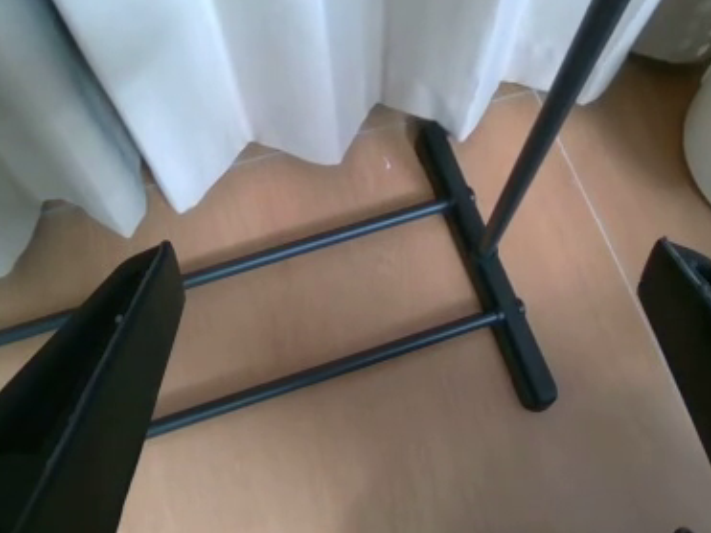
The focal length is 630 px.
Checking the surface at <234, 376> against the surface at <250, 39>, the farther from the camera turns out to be the surface at <234, 376>.
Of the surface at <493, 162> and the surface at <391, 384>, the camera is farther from the surface at <493, 162>.
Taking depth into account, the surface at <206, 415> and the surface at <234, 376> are 6 centimetres apart.
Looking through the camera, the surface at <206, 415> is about 73 centimetres away.
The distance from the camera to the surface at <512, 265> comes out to 82 centimetres.
